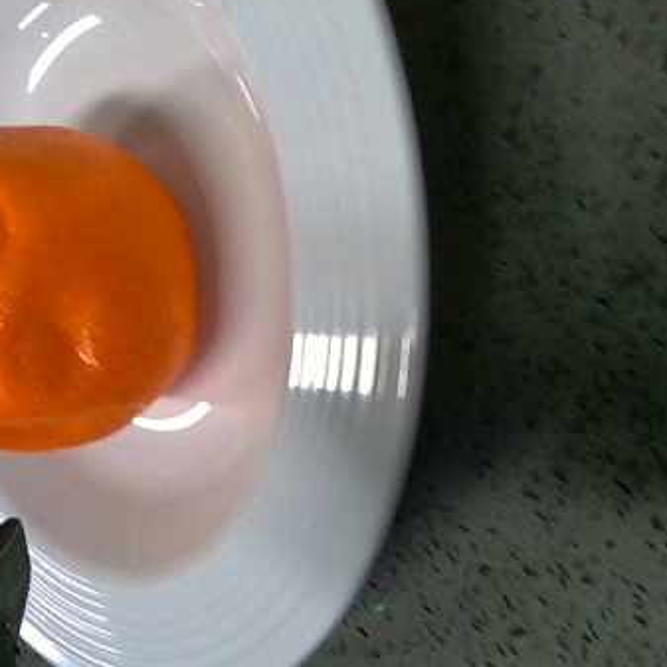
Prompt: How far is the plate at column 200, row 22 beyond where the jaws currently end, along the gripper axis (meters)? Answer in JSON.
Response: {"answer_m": 0.10}

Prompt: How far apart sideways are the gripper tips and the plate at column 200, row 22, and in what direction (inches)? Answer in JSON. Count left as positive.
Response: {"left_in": 1}

